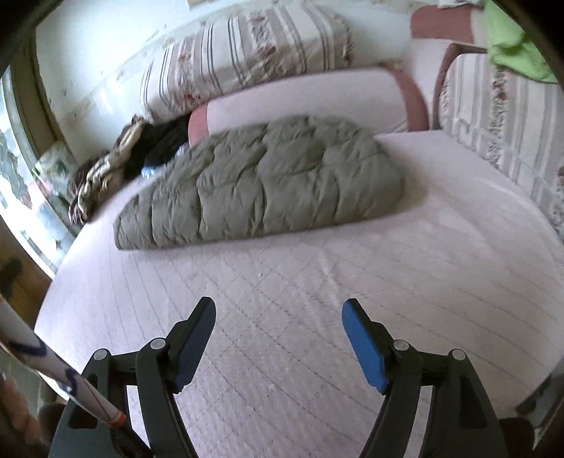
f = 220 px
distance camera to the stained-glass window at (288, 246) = no stained-glass window in this image
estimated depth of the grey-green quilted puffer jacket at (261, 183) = 29.4 centimeters
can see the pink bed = yep
